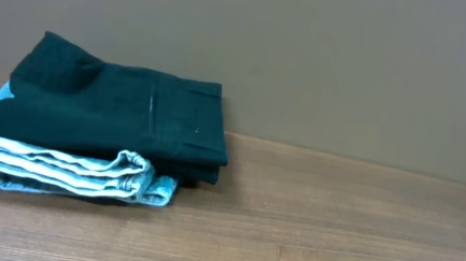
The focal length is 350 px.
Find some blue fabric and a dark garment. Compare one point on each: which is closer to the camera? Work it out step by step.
Blue fabric: pixel (18, 167), depth ≈ 32.9 cm
Dark garment: pixel (93, 107), depth ≈ 41.4 cm
Depths: 32.9 < 41.4
Closer to the camera: blue fabric
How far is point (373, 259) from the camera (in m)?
0.413
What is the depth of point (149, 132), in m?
0.399
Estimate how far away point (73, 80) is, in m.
0.436
